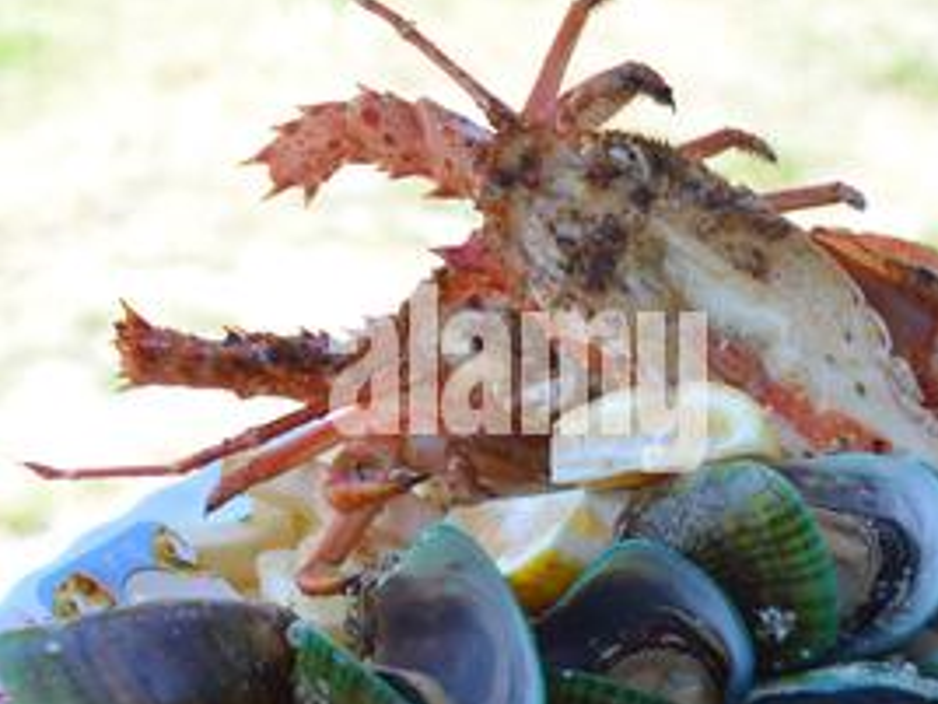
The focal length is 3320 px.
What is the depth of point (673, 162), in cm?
108.9
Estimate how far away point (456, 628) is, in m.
0.959
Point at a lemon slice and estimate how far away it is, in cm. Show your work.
Pixel: (659, 439)
Opposite edges: (551, 450), (768, 418)
Size in pixels = √((768 - 551)² + (450 - 418)²) = 219 px
True size ≈ 6.6 cm
Depth = focal length · true size / size in pixels = 3320 · 6.6 / 219 = 100.1 cm
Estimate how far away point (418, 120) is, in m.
1.113
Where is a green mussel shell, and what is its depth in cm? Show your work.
Pixel: (754, 555)
Opposite edges: (684, 478), (831, 646)
Size in pixels = √((831 - 684)² + (646 - 478)²) = 223 px
True size ≈ 6.4 cm
Depth = focal length · true size / size in pixels = 3320 · 6.4 / 223 = 95.3 cm
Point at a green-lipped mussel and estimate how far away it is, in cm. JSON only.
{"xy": [817, 548], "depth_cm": 94.1}
